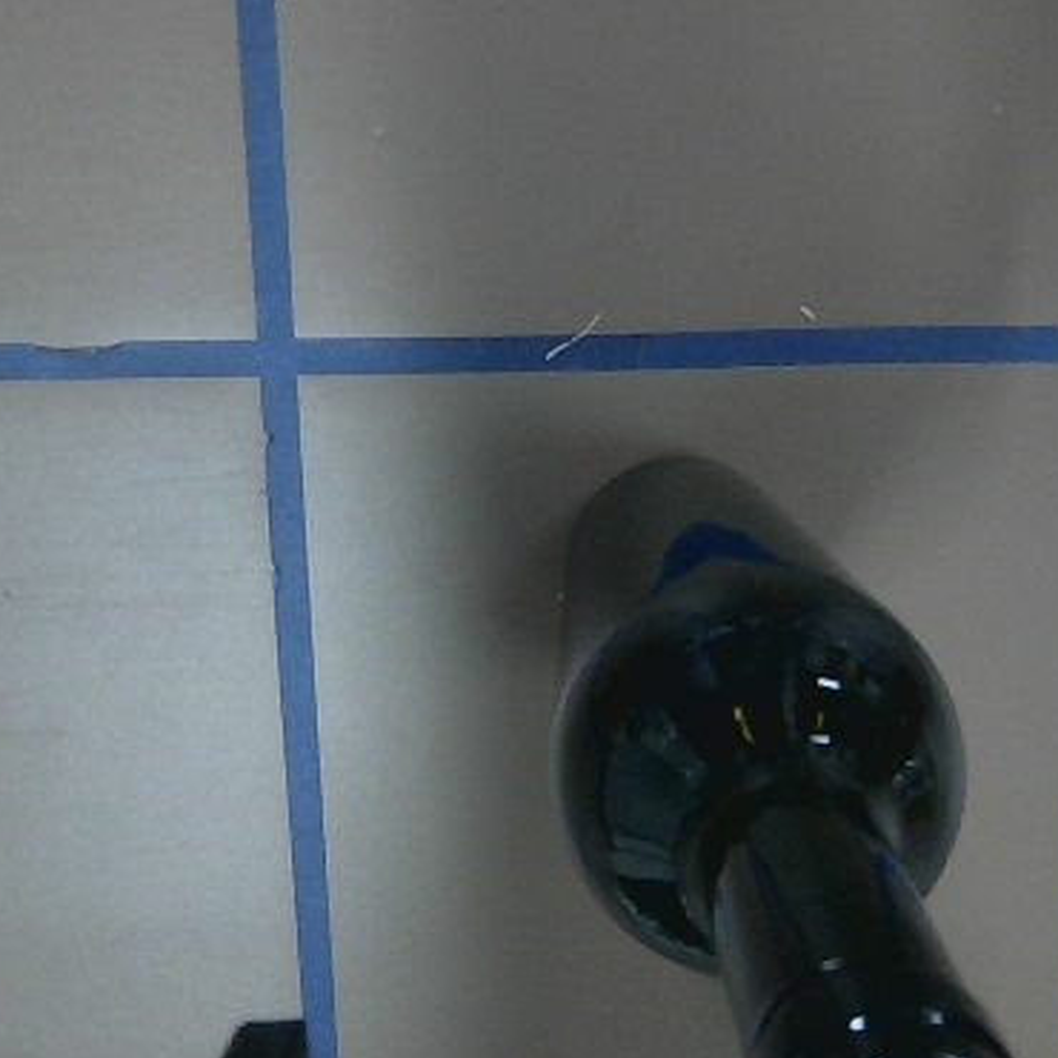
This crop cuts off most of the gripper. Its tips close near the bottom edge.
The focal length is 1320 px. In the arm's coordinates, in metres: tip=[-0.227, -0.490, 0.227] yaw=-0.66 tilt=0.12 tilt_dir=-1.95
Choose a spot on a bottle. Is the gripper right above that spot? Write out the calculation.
Bottle: at (756, 730)
Going straight down, the gripper lands at: (679, 914)
Offset right in the image: about 0.013 m
Offset up in the image: about 0.022 m
Image right, in the arm's axes = (cos(yaw), sin(yaw)) = (cos(-0.66), sin(-0.66)) = (0.790, -0.613)
Image up, in the arm's axes = (-sin(yaw), cos(yaw)) = (0.613, 0.790)
Move = offset right * image right + offset up * image up = 0.013 * (0.790, -0.613) + 0.022 * (0.613, 0.790) = (0.024, 0.009) m
New position = tip + move = (-0.227, -0.490) + (0.024, 0.009) = (-0.203, -0.481) m
Distance to move = sqrt(0.024^2 + 0.009^2) = 0.026 m
Lined up (within 0.02 m)? 0.026 >= 0.02, so no
